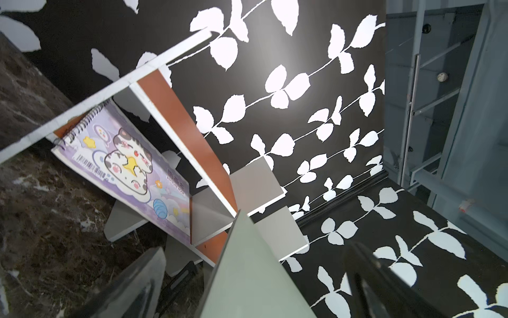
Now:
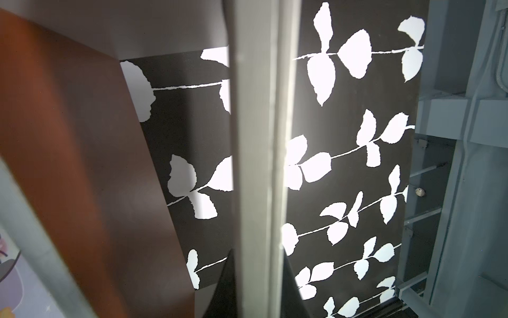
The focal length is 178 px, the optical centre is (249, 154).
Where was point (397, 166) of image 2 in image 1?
[371, 66]
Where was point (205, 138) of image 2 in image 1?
[211, 89]
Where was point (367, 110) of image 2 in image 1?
[333, 25]
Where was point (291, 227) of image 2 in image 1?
[287, 135]
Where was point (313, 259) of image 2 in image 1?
[309, 154]
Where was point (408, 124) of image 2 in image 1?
[377, 23]
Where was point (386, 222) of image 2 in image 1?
[366, 115]
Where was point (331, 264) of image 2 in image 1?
[324, 155]
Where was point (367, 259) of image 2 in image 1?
[354, 146]
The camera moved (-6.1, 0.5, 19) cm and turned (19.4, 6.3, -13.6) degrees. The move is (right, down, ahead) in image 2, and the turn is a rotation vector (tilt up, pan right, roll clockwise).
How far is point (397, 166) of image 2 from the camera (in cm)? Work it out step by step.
Match in image 1: (371, 66)
Lens distortion: small, but non-square pixels can throw off triangulation
Depth ≈ 55.5 cm
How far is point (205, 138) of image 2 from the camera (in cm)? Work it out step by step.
Match in image 1: (211, 89)
Lens distortion: small
With the camera's turn undone = (211, 89) rotated by (-19.4, -6.3, 13.6) degrees = (202, 142)
Disparity in y = 142 - 138 = 4 px, too small to triangulate
Depth ≈ 38.5 cm
